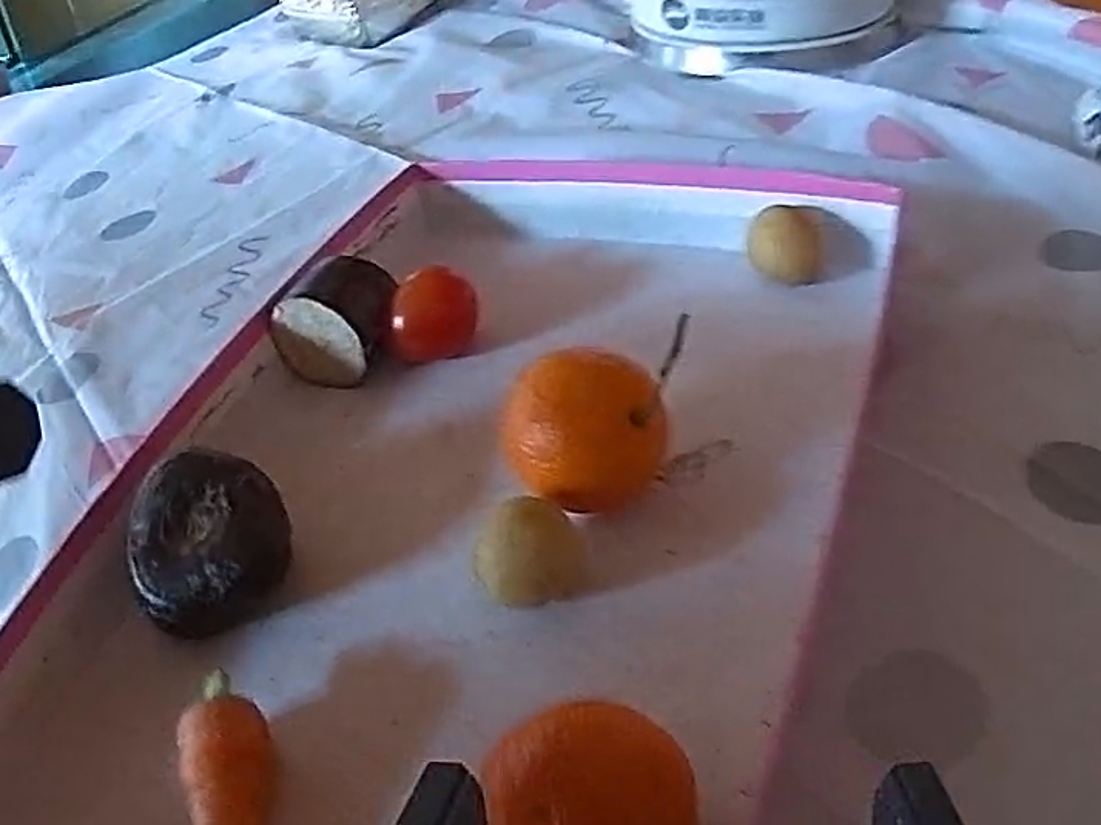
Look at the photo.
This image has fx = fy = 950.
Question: Quick check: the brown round fruit at (529, 557) wider than 1 cm?
Answer: Yes.

Question: How far is the pink-rimmed tray at (42, 807) from where the picture was taken?
Answer: Around 19.0 cm.

Question: For this photo, is the brown round fruit at (529, 557) or the orange at (589, 793) closer to the camera?
Answer: The orange.

